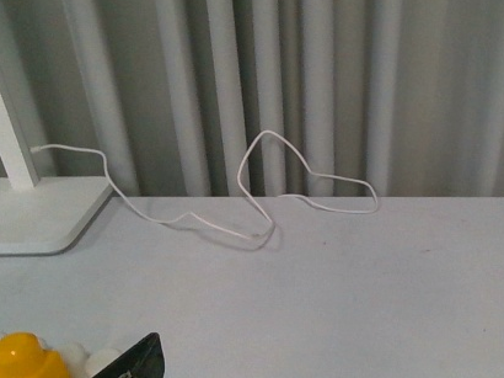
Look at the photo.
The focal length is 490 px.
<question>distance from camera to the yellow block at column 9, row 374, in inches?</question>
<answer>The depth of the yellow block at column 9, row 374 is 11.0 in.</answer>
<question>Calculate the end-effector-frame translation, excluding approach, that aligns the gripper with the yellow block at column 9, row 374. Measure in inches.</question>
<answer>To face the yellow block at column 9, row 374 head-on, the hand should translate 7.2 in to the left and 5.5 in down.</answer>
